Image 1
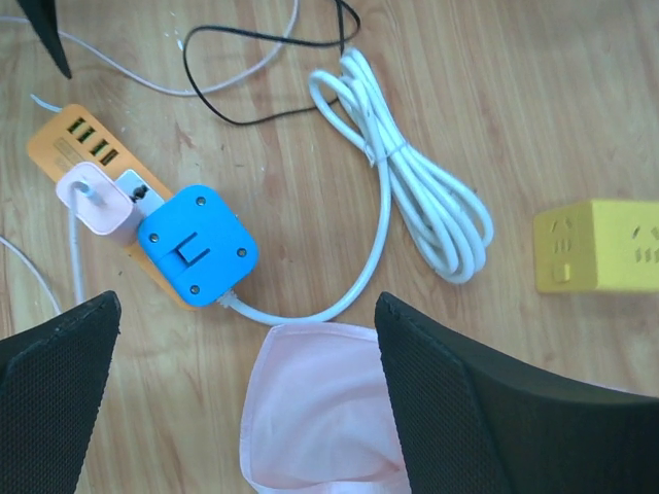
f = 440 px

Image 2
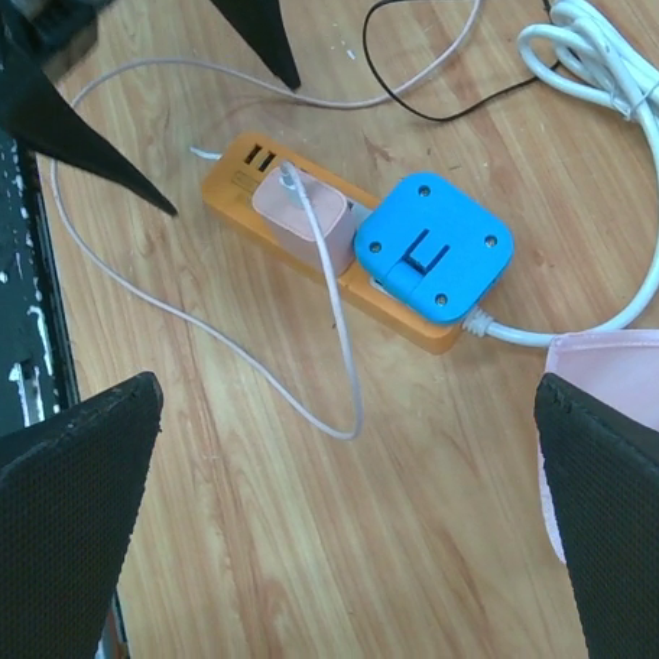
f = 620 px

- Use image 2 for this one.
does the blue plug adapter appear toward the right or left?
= right
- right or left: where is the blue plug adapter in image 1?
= left
